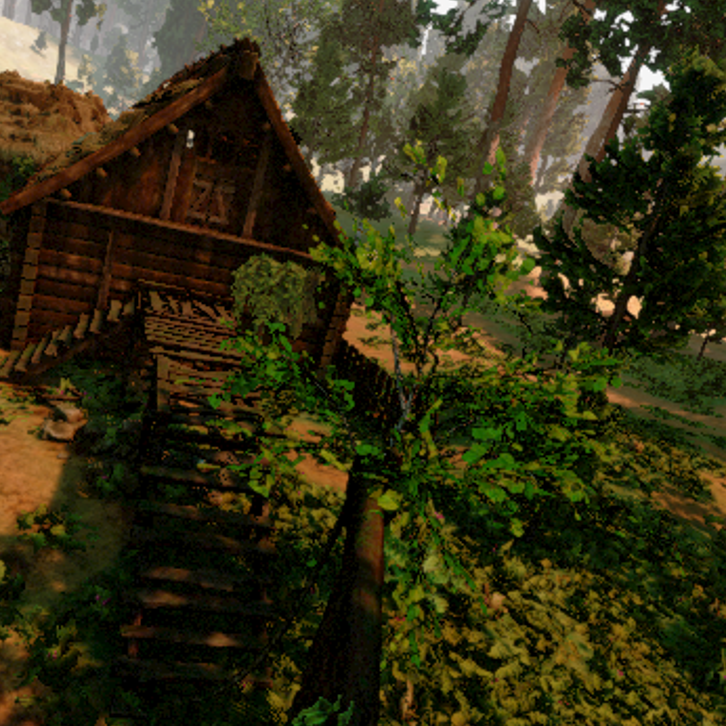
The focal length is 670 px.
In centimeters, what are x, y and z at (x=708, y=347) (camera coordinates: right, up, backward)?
(1724, 88, -3767)

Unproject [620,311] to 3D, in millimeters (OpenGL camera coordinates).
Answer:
(5752, 1217, -16619)

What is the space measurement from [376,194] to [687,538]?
33.8m

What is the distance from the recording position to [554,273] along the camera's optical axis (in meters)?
17.3

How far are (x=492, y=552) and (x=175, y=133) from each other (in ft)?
35.7

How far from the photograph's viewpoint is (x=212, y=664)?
24.2ft

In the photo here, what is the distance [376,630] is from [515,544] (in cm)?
888

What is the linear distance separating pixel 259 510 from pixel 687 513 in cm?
998

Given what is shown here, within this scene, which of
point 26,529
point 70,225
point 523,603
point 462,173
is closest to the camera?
point 26,529

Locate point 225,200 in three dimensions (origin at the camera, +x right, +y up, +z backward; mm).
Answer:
(-3460, 4025, -16137)

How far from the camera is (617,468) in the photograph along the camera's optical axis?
51.4ft

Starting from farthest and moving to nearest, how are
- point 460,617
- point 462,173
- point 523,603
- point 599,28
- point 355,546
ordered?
1. point 462,173
2. point 599,28
3. point 523,603
4. point 460,617
5. point 355,546

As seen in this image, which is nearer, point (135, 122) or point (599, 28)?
point (135, 122)

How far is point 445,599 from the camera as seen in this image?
9643 millimetres

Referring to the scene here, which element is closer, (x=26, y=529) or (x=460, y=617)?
(x=26, y=529)

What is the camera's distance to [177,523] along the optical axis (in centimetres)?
943

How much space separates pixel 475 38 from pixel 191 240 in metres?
34.1

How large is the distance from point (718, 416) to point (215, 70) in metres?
20.2

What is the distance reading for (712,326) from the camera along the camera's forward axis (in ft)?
107

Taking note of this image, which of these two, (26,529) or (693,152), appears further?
(693,152)

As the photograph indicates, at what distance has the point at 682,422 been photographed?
2193 centimetres

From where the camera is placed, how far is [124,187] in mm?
15100

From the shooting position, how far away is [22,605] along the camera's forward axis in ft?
24.3
